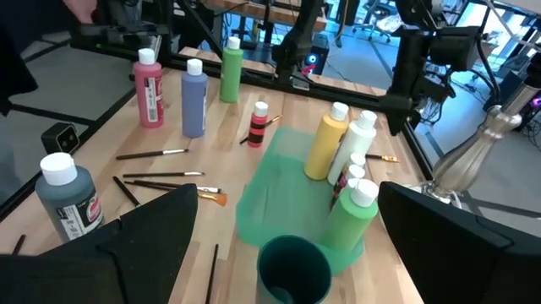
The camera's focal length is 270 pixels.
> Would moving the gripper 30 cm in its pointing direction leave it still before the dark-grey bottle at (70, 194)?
no
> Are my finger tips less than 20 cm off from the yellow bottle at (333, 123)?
no
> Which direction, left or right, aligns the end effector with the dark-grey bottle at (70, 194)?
left
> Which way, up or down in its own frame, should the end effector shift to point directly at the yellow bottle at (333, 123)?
down
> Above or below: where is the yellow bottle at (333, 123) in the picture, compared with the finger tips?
above
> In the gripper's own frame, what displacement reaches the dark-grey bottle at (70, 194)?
left by 21.7 cm, then down by 8.7 cm, then forward by 15.0 cm
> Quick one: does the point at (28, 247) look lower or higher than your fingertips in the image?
lower
